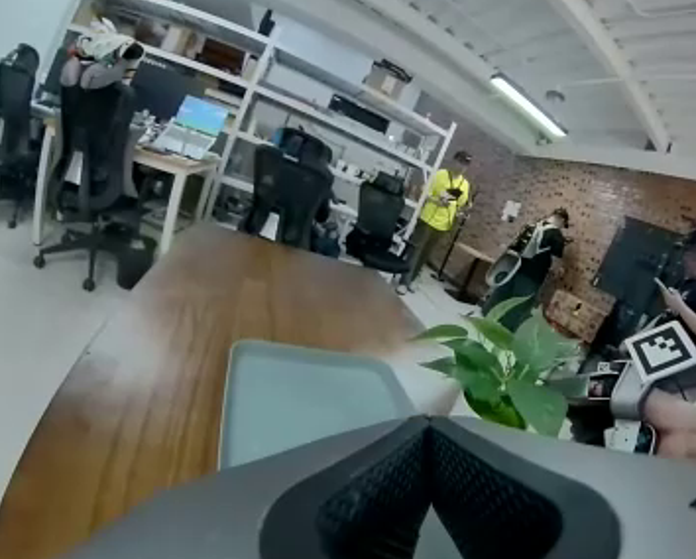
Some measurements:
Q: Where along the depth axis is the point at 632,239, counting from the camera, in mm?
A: 1706 mm.
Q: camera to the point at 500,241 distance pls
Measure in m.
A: 4.093 m.
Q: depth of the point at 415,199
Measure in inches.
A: 132.3 in.
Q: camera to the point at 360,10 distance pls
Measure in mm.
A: 2691 mm.
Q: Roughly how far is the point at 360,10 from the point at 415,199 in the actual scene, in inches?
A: 91.4 in.
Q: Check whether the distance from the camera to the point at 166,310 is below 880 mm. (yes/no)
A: Yes.
